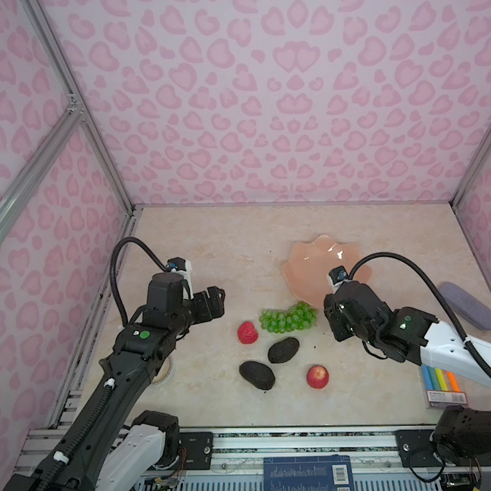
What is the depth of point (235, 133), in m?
1.053
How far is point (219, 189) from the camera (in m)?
1.222
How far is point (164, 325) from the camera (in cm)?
60.4
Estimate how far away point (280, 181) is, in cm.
119.0
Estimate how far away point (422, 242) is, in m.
1.127
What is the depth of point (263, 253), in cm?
109.8
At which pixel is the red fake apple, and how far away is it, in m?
(317, 376), 0.812 m
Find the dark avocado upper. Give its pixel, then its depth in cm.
(281, 351), 84.9 cm
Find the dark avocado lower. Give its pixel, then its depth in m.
(260, 376), 0.807 m
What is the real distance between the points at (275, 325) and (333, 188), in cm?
55.4
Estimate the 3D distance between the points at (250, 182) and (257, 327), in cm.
51.3
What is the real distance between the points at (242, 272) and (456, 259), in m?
0.673
